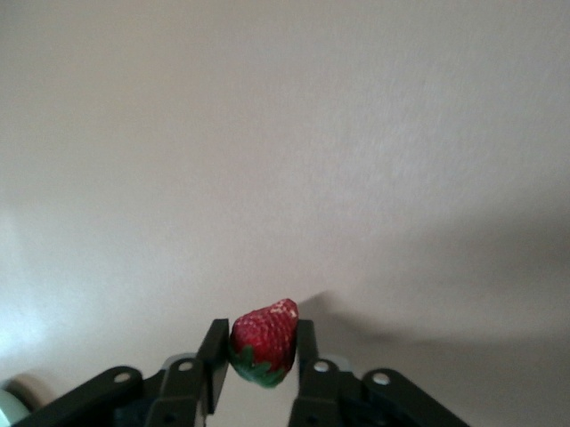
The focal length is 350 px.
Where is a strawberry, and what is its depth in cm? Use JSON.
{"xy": [264, 334], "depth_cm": 14.2}
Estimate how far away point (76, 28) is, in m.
0.272
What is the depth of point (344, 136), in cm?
16.8
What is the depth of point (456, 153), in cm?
14.4
